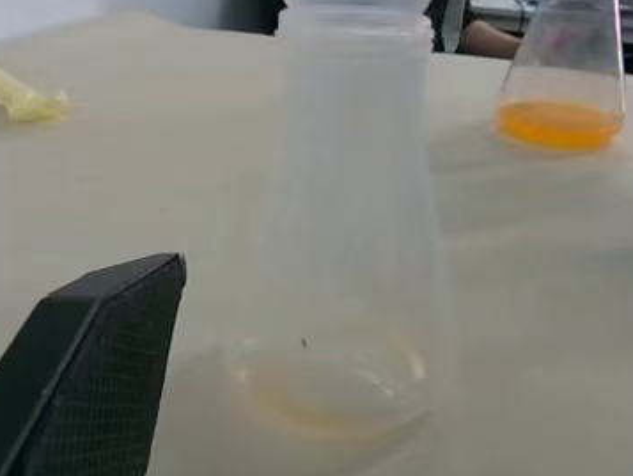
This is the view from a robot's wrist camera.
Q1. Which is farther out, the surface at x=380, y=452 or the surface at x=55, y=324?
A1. The surface at x=380, y=452.

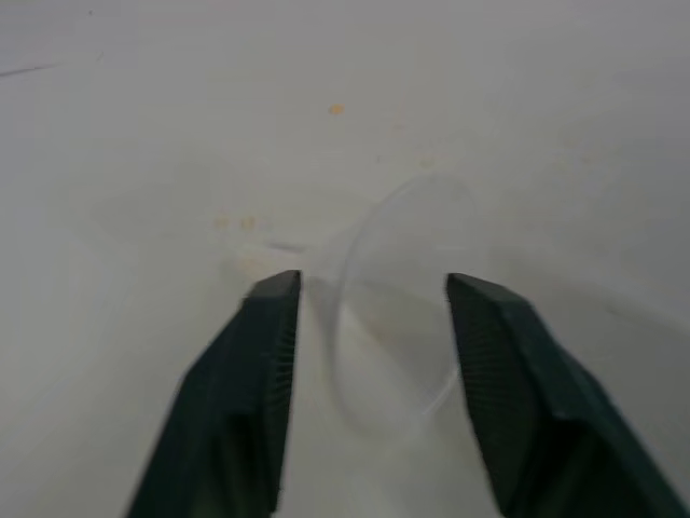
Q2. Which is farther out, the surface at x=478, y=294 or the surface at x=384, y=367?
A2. The surface at x=384, y=367.

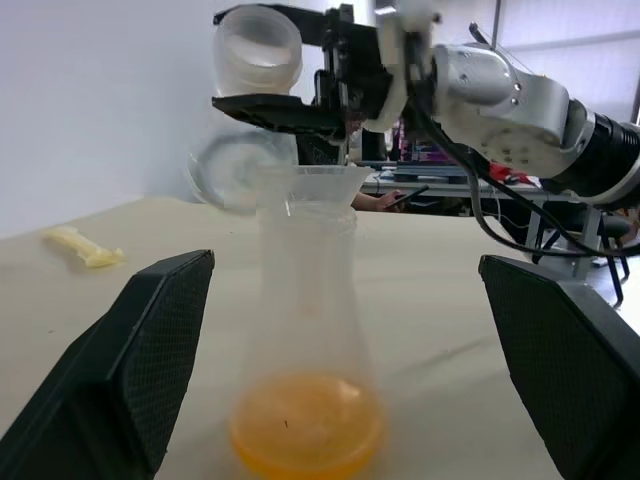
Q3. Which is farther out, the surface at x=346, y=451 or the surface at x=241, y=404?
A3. The surface at x=241, y=404.

